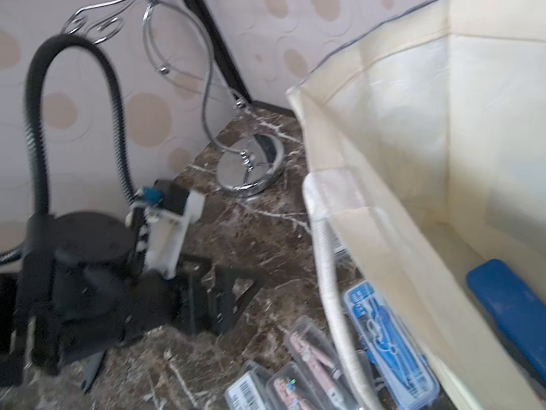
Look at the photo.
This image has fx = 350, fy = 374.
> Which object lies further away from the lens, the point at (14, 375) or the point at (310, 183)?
The point at (14, 375).
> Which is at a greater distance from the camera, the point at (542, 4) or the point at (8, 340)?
The point at (8, 340).
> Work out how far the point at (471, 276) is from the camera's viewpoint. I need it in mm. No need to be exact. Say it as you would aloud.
Three hundred seventy-seven millimetres.
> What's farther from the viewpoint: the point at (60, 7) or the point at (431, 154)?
The point at (60, 7).
